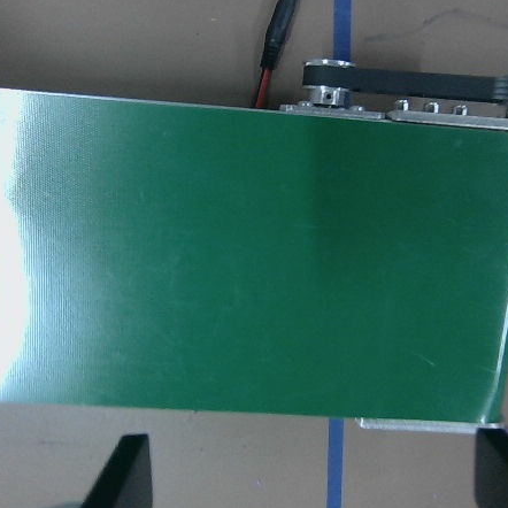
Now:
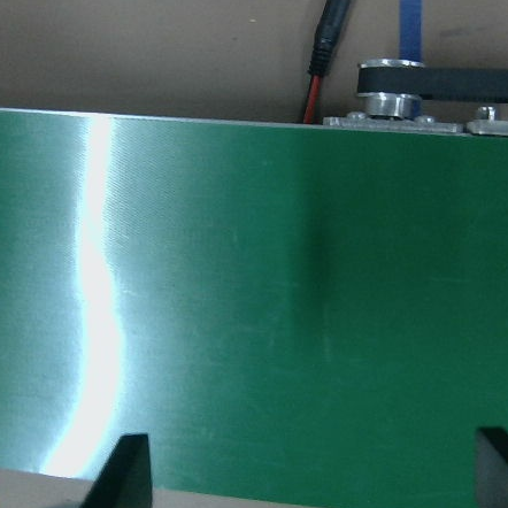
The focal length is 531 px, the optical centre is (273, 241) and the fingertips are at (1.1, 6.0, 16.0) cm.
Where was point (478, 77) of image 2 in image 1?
[397, 77]
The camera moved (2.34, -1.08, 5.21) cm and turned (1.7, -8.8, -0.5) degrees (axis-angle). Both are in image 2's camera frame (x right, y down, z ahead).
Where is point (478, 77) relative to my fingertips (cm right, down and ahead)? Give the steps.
Match in image 1: (397, 77)
Lens distortion: small
Without the rotation = (397, 77) rotated by (-1.7, 8.8, 0.5) degrees = (487, 88)
Shift in y = 88 - 77 = 11 px
Pixels from centre = 88 - 241 = -153 px
Depth = (focal length × move down - pixels from centre × move ahead) / shift = (531 × (-1.08) - (-153) × 5.21) / 11 = (-573.48 - (-797.13)) / 11 = 223.65 / 11 = 20.3 cm
Right of the camera = (x - centre x) × depth / focal length = (478 - 273) × 20.3 / 531 = 7.8 cm
Down from the camera = (y - centre y) × depth / focal length = (77 - 241) × 20.3 / 531 = -6.3 cm
Offset = (right, down, depth) - fingertips = (7.8, -6.3, 20.3) - (1.1, 6.0, 16.0) = (6.7, -12.3, 4.3) cm
Would closing now pinch that exact spot? no
